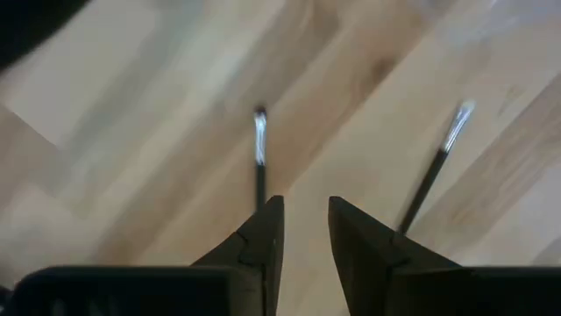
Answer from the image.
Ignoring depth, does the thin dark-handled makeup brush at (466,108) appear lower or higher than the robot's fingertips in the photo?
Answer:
Higher.
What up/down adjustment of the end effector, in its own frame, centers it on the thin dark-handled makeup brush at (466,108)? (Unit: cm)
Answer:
Up: 2.3 cm.
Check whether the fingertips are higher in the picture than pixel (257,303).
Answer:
Yes.
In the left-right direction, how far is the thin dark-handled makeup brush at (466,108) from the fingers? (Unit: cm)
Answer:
Right: 11.5 cm.
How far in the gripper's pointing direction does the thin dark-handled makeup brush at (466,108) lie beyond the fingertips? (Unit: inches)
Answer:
3.8 in.
